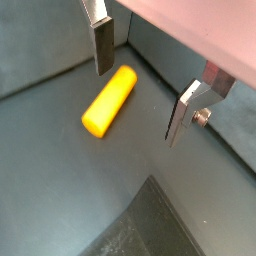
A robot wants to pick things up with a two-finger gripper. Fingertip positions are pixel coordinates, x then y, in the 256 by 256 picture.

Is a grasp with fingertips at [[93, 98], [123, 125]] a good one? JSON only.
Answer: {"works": true}

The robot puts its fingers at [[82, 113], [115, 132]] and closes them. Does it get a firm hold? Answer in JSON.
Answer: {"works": true}

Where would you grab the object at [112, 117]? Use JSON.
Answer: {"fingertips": [[92, 94], [129, 122]]}

